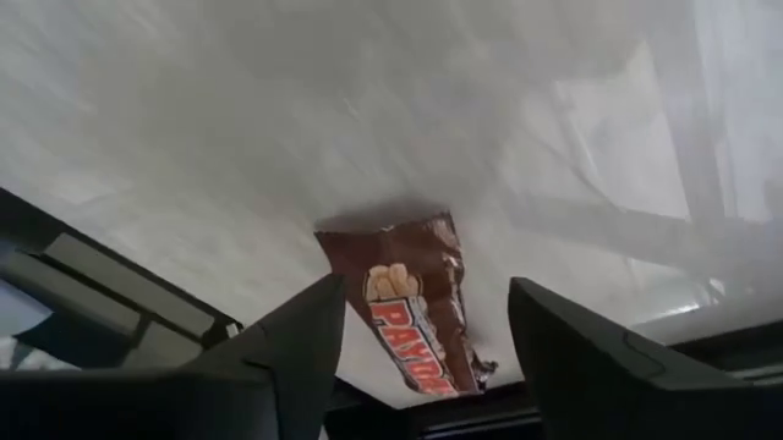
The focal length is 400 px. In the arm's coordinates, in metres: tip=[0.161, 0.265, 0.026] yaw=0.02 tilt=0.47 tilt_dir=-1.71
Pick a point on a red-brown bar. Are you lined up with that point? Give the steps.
Red-brown bar: at (416, 311)
Going straight down, the gripper lands at: (430, 251)
Error right in the image ≈ -0.002 m
Error up in the image ≈ -0.019 m
Image right, in the arm's axes = (cos(yaw), sin(yaw)) = (cos(0.02), sin(0.02)) = (1.000, 0.020)
Image up, in the arm's axes = (-sin(yaw), cos(yaw)) = (-0.020, 1.000)
Move = error right · image right + error up · image up = -0.002 · (1.000, 0.020) + (-0.019) · (-0.020, 1.000) = (-0.002, -0.019) m
Target = tip + move = (0.161, 0.265) + (-0.002, -0.019) = (0.159, 0.246) m
Length of the move = √((-0.002)² + (-0.019)²) = 0.019 m
Lined up (within 0.02 m)? 0.019 < 0.02, so yes
